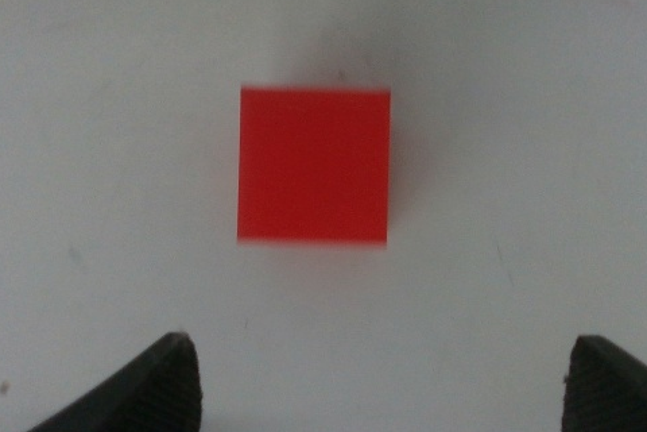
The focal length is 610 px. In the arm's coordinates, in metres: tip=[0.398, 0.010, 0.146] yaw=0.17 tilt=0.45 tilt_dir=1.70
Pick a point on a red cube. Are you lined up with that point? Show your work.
Red cube: pixel (313, 131)
Going straight down, the gripper lands at: (358, 327)
Error right in the picture ≈ -0.017 m
Error up in the picture ≈ 0.068 m
Picture right, in the arm's axes = (cos(yaw), sin(yaw)) = (cos(0.17), sin(0.17)) = (0.986, 0.169)
Picture up, in the arm's axes = (-sin(yaw), cos(yaw)) = (-0.169, 0.986)
Move = error right * picture right + error up * picture up = -0.017 * (0.986, 0.169) + 0.068 * (-0.169, 0.986) = (-0.028, 0.064) m
Target = tip + move = (0.398, 0.010) + (-0.028, 0.064) = (0.370, 0.074) m
Distance to move = sqrt((-0.028)^2 + 0.064^2) = 0.070 m
Lined up (within 0.02 m)? 0.070 >= 0.02, so no
